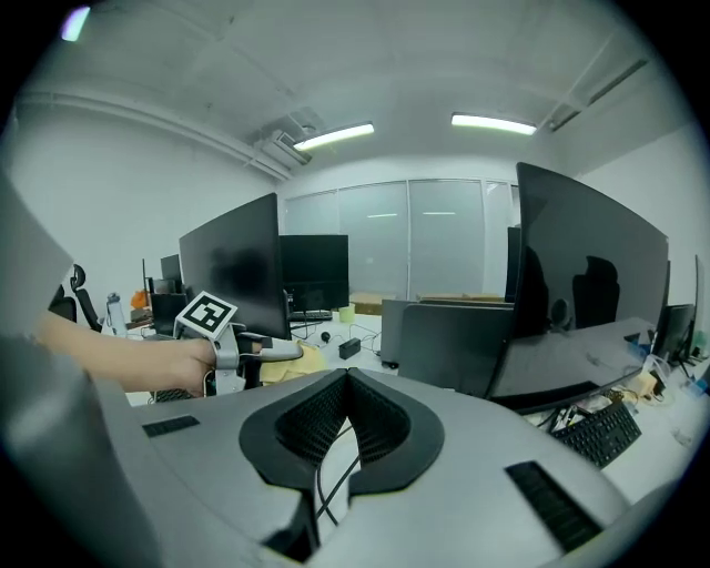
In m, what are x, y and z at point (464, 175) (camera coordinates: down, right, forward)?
(-1.683, 1.714, 2.052)

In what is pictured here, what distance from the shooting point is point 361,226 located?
8.902 feet

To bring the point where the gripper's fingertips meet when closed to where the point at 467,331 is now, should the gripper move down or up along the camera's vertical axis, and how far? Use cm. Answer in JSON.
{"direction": "down", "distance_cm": 4.2}

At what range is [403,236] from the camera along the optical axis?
2.525m

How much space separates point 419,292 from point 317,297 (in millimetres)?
2159

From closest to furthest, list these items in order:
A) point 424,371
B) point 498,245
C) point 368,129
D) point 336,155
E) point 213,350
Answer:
point 213,350 < point 424,371 < point 368,129 < point 498,245 < point 336,155

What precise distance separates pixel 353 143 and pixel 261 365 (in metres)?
3.467

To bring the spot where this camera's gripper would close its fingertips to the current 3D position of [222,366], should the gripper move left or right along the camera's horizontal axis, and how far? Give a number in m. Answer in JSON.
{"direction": "left", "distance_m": 0.159}

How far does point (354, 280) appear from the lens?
2917 millimetres

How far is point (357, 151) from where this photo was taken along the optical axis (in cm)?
248.6

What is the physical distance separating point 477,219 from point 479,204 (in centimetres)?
23.4

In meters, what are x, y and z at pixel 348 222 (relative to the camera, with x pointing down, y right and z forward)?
(-1.063, -0.076, 2.769)

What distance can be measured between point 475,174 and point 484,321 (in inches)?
116.29

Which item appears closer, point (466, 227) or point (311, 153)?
point (466, 227)

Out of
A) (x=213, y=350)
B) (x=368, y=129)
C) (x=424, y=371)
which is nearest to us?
(x=213, y=350)

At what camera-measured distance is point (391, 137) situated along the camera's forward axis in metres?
2.260

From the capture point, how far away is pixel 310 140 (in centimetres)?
187.3

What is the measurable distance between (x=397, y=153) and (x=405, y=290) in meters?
2.269

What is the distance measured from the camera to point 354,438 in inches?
10.83

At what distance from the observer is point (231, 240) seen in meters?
0.317

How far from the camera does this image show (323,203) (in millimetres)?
2856

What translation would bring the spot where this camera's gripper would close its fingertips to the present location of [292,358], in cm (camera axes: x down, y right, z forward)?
(7.1, -9.4, 15.0)

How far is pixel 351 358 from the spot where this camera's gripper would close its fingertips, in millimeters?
517

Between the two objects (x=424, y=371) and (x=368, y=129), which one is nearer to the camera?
(x=424, y=371)

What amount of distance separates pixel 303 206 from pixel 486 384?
3450 mm

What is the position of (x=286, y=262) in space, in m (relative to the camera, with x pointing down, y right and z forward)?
(-0.102, -0.307, 0.741)
